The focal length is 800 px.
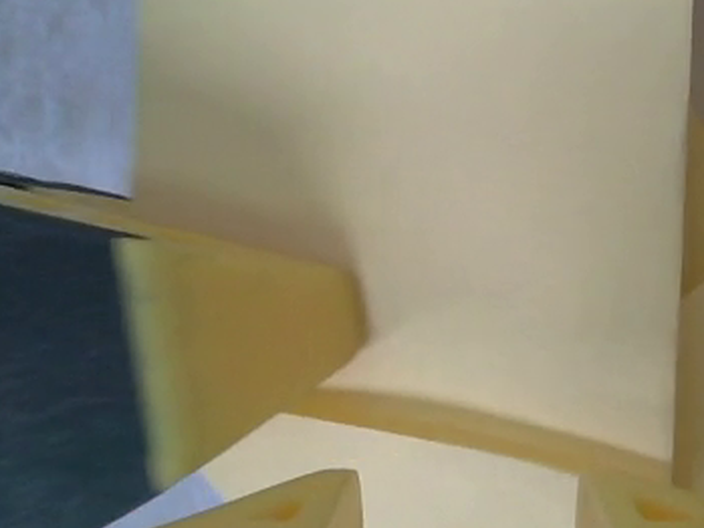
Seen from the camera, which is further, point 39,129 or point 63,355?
point 39,129

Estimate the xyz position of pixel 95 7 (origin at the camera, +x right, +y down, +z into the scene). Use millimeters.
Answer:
(-106, -107, 340)

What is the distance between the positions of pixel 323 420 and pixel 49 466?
39 millimetres

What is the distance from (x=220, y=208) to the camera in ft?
0.45

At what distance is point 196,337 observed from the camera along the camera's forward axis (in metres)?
0.10

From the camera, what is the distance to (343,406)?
4.96 inches

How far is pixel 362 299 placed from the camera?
4.82 inches

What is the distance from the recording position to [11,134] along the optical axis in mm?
448

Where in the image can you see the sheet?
(466, 79)

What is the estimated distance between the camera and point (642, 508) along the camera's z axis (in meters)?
0.08

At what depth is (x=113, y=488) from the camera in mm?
106

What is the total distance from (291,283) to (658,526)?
2.32 inches

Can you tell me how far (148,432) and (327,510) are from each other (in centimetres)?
3.1

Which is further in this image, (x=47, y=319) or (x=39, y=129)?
(x=39, y=129)

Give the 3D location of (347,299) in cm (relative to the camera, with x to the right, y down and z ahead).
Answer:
(0.0, 0.5, 12.2)

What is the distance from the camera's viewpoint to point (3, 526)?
0.355ft
